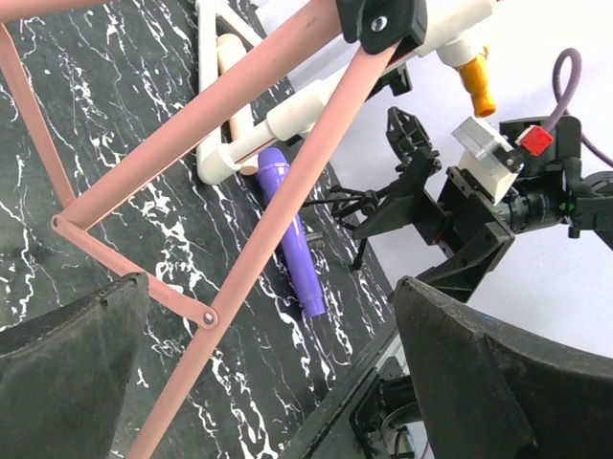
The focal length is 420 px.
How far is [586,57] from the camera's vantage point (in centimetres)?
67.2

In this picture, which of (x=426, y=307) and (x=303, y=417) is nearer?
(x=426, y=307)

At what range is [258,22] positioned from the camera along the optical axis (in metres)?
0.865

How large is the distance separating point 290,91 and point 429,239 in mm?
496

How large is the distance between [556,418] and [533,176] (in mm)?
423

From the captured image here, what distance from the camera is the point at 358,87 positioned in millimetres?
170

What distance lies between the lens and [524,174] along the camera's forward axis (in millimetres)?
437

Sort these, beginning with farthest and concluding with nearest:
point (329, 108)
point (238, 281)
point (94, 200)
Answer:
point (94, 200) → point (238, 281) → point (329, 108)

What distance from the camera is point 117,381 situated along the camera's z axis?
0.118 m

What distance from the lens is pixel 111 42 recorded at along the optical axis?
44.7 cm

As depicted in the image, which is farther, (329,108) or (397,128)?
(397,128)

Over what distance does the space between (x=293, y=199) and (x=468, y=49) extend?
0.263 m

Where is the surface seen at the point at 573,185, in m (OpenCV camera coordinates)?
(0.259, -0.043, 0.420)

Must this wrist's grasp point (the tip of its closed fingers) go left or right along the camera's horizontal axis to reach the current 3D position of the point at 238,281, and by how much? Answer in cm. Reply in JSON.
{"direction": "left", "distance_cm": 2.0}

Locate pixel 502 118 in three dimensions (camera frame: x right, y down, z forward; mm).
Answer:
(333, -190, 730)

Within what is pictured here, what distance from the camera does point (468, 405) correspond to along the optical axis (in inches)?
3.77

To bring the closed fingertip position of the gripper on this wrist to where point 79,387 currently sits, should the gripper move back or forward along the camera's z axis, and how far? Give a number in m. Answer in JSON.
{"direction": "back", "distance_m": 0.054}

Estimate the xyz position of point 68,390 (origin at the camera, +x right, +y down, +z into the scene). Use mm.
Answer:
(-54, 37, 89)

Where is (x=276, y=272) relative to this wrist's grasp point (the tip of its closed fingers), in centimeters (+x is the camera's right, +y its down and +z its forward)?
(-2.6, 3.5, 37.7)

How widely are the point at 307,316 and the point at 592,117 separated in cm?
55.1

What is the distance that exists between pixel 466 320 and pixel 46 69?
1.339 feet

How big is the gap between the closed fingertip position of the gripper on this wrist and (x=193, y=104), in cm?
10.6

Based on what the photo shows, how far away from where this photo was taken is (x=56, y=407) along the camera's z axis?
8.4cm

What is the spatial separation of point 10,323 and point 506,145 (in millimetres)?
392

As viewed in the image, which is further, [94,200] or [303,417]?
[303,417]

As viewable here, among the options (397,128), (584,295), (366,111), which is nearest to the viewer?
(397,128)

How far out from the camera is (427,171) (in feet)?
1.457
